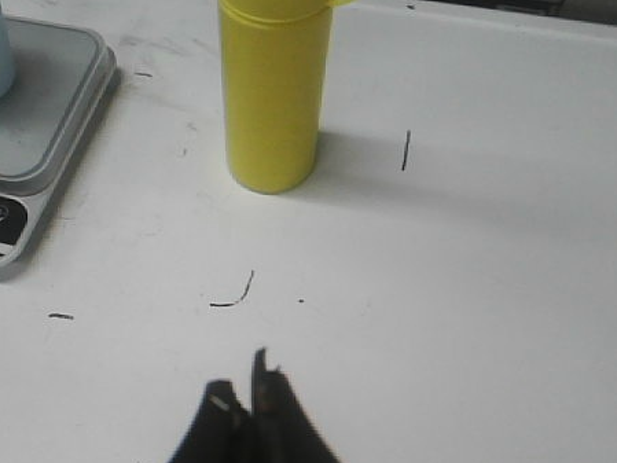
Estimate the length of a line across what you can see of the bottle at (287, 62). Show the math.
True size ≈ 5.7 cm
Opposite edges: (223, 62), (324, 62)
Apparent size = 324 - 223 = 101 px
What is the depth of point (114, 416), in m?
0.382
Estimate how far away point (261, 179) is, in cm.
45.4
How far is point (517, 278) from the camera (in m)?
0.430
